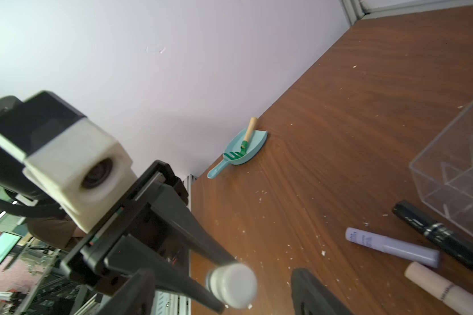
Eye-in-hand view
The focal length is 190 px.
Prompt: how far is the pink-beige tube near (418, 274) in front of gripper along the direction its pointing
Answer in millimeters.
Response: 65

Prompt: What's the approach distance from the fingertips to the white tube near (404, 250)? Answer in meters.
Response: 0.089

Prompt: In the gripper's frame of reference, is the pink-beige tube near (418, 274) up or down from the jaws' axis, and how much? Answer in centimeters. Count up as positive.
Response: -8.7

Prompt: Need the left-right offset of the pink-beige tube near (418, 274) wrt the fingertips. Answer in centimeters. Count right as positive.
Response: 20.5

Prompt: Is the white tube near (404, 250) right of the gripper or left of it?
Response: right

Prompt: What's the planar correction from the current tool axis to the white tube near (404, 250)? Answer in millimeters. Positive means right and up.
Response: 209, -81

